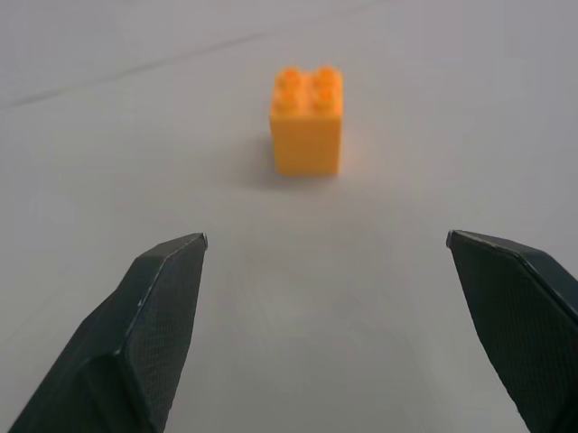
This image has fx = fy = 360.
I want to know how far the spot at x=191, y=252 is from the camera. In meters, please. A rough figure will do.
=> 0.09
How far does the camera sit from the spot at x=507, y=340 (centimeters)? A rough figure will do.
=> 7
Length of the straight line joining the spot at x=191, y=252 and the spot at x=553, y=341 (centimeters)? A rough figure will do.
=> 8
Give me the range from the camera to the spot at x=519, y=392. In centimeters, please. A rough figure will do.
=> 7
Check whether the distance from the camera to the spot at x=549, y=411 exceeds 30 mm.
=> Yes
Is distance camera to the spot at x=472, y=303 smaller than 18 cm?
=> Yes
